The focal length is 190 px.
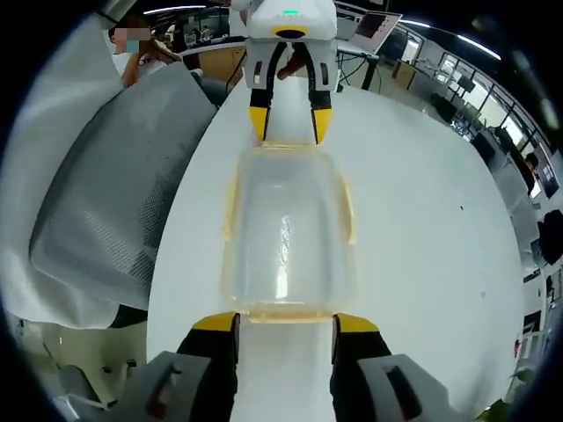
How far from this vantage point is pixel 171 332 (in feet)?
0.541

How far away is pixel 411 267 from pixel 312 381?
206 mm

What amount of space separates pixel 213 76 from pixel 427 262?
212.0cm

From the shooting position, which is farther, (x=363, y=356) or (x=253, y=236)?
(x=253, y=236)

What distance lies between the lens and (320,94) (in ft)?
0.536

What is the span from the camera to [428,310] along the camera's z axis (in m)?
0.192

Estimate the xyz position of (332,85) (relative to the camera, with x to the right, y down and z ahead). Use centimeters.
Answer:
(5.3, -15.0, 15.4)

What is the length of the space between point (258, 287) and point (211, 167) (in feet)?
0.655

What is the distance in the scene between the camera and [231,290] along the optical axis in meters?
0.197

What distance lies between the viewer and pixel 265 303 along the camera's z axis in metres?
0.188

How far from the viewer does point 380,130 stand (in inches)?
14.49

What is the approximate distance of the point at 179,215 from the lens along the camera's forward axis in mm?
233

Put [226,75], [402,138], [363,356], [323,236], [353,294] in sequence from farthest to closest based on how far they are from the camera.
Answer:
1. [226,75]
2. [402,138]
3. [323,236]
4. [353,294]
5. [363,356]

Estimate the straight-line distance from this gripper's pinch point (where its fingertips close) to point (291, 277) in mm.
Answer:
82

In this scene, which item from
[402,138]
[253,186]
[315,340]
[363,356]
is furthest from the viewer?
[402,138]

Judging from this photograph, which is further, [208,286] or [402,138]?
[402,138]

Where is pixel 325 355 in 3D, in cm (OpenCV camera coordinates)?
(4.8, 15.0, 16.9)

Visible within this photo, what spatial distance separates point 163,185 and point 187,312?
0.674 feet

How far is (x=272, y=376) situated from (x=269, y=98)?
314mm

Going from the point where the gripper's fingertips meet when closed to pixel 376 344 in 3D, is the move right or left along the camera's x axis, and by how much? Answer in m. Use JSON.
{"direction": "right", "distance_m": 0.033}

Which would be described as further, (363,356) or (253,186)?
(253,186)

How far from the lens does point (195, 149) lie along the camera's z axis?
294 millimetres

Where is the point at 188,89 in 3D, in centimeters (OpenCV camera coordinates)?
(-20.3, -29.2, 28.1)

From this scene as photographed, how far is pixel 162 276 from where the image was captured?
0.194 metres

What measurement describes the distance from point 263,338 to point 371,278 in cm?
15.2

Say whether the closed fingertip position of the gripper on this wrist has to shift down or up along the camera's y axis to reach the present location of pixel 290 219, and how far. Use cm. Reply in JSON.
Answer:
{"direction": "up", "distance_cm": 6.2}

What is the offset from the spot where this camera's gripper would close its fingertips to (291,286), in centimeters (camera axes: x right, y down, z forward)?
(-0.1, 1.6, 7.7)
